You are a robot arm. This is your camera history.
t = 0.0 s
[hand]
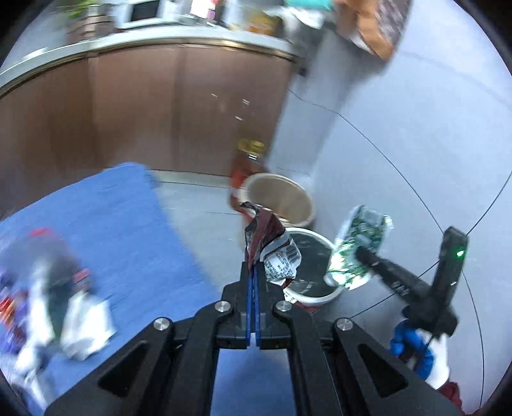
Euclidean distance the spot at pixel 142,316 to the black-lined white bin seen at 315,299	14.1 inches
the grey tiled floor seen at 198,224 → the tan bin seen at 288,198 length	16.4 inches
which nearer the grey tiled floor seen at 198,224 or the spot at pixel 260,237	the spot at pixel 260,237
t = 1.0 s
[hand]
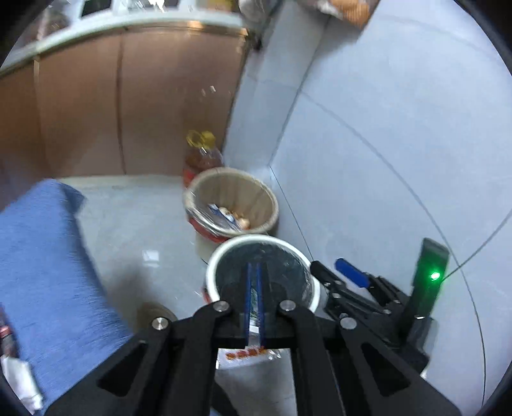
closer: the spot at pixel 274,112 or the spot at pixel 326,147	the spot at pixel 326,147
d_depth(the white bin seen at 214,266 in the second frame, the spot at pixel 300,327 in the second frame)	12.7 inches
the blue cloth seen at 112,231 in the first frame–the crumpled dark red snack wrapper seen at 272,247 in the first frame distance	10.4 inches
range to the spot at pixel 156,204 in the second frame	31.9 inches
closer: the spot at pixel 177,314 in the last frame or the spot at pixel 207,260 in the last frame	the spot at pixel 177,314 in the last frame
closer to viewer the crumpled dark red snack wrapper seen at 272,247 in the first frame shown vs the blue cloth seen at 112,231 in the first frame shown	the crumpled dark red snack wrapper
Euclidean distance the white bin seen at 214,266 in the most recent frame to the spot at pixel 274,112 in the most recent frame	18.7 inches
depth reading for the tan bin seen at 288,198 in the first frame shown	32.3 inches
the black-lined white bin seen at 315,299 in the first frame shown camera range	15.9 inches
